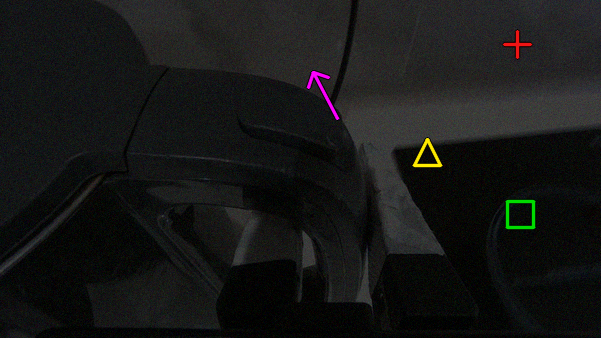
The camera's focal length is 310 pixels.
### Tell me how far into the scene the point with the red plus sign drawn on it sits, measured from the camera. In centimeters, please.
36.2cm

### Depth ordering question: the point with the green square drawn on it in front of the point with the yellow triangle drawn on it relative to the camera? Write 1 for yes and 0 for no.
1

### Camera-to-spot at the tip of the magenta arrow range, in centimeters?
37.2cm

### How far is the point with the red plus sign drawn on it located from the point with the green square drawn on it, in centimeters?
20.3cm

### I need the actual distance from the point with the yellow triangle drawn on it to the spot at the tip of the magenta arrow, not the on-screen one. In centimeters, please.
17.8cm

